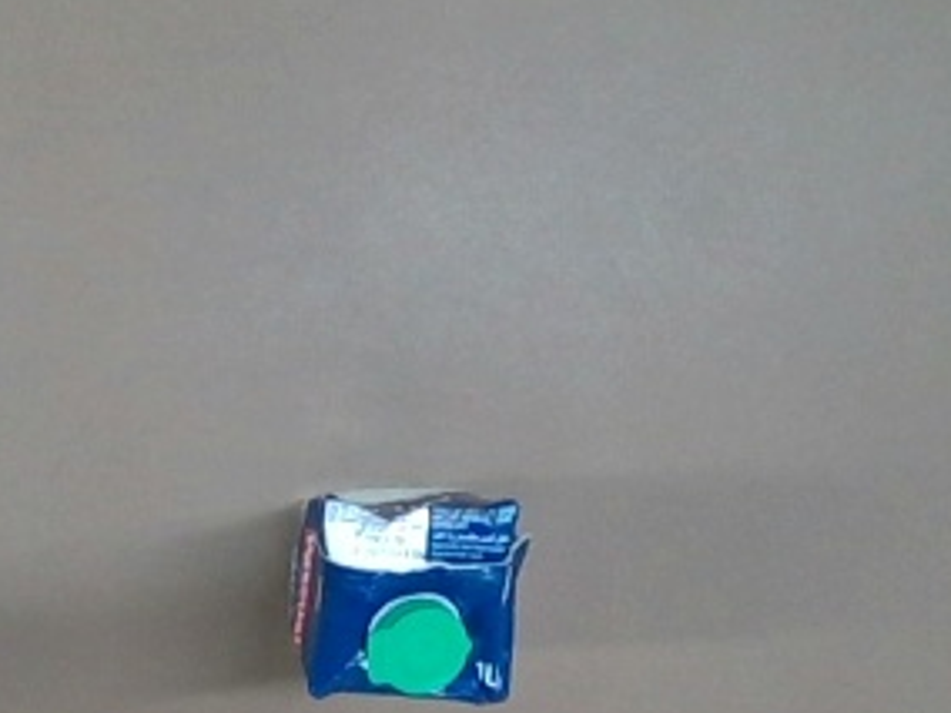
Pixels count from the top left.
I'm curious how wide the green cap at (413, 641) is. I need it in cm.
3.3 cm

